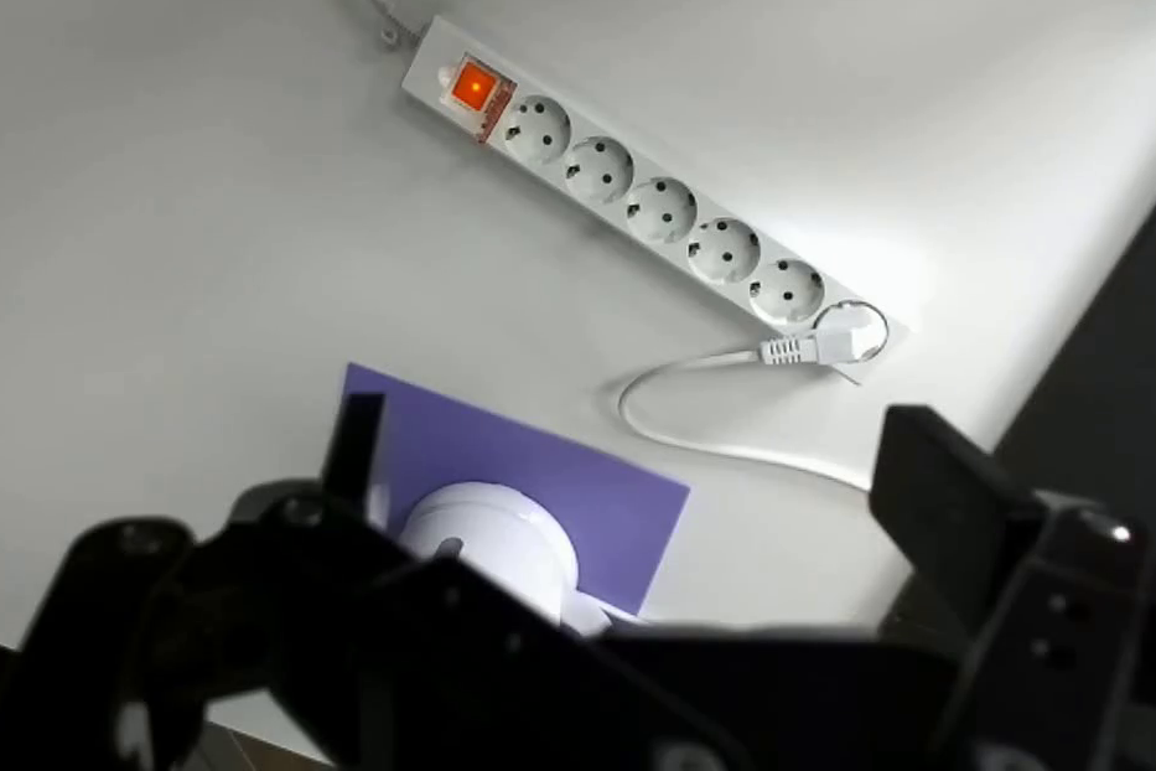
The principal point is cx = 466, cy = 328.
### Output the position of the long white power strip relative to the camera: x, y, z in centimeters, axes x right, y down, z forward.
(0.1, -14.3, 53.0)

